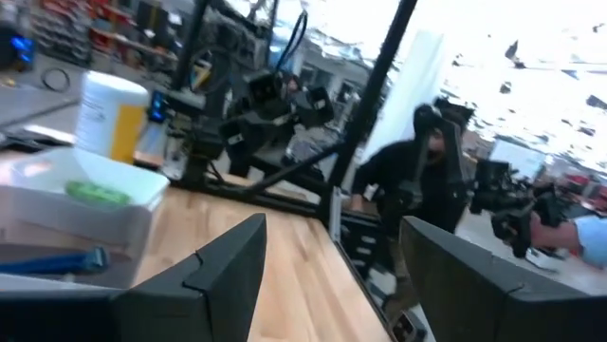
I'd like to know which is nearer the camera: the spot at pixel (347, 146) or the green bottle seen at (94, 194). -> That would be the green bottle seen at (94, 194).
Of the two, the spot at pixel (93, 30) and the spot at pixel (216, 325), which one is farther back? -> I think the spot at pixel (93, 30).
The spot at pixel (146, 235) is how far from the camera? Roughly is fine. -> Roughly 434 millimeters from the viewpoint.
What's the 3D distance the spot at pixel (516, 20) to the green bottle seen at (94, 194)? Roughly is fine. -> My estimate is 3818 millimeters.
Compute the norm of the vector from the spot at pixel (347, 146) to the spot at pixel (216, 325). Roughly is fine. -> Looks like 712 millimeters.
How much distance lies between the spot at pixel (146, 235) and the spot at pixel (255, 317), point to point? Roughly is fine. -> That's roughly 193 millimeters.
